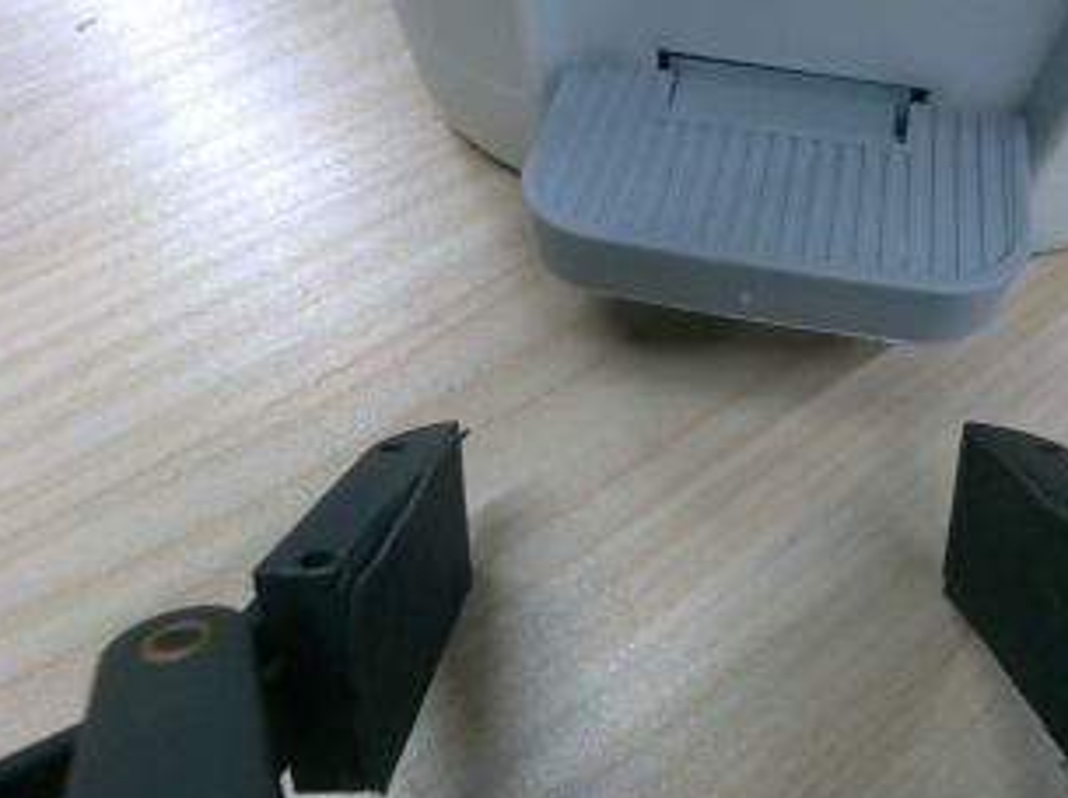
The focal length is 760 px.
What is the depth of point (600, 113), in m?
0.113
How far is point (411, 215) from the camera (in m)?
0.144
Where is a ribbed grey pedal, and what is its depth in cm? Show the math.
Pixel: (754, 194)
Edge pixels: (526, 162), (1026, 232)
Span in the image = √((1026 - 526)² + (232 - 162)²) = 505 px
Real span ≈ 6.9 cm
Distance from the camera = focal length × real span / span in the image = 760 × 6.9 / 505 = 10.4 cm
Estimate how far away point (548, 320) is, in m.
0.132
